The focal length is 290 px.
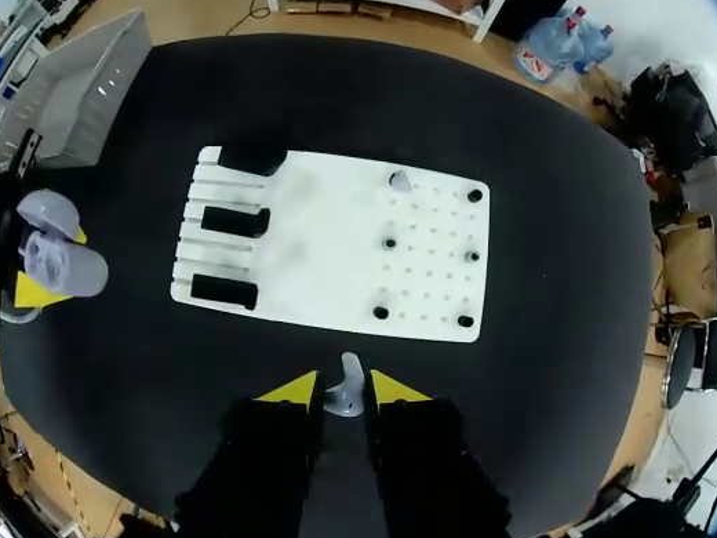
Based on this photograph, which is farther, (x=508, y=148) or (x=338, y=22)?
(x=338, y=22)

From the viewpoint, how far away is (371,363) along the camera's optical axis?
0.25m

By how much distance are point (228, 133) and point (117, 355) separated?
275 mm

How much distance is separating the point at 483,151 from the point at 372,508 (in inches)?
16.18

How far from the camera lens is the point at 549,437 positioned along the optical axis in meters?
0.26

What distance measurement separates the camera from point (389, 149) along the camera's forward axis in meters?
0.27

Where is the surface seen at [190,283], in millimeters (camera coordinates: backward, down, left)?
(-240, 13, 156)

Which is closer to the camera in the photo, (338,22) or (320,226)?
(320,226)

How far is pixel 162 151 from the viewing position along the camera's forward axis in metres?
0.25

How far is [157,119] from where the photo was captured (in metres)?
0.26

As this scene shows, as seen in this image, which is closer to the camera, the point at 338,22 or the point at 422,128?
the point at 422,128

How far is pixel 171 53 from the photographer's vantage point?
10.38 inches

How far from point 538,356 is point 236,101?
435 mm

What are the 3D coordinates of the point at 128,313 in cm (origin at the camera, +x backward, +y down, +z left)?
(-23.8, 4.8, 24.4)

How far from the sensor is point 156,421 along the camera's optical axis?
231mm

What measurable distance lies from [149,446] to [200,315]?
18.9 cm

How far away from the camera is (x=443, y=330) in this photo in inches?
9.98
